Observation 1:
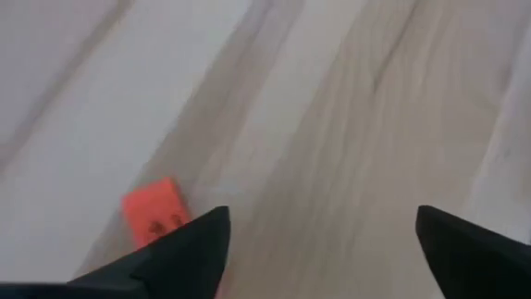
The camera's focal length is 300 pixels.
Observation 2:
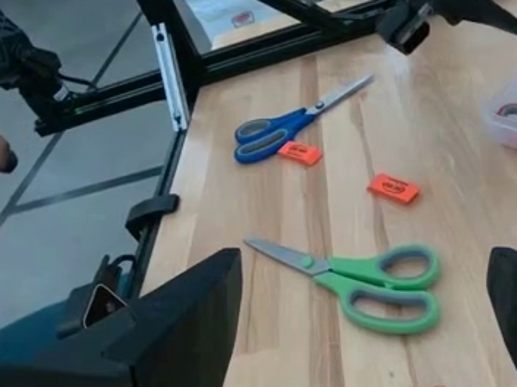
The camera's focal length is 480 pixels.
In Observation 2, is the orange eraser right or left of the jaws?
Right.
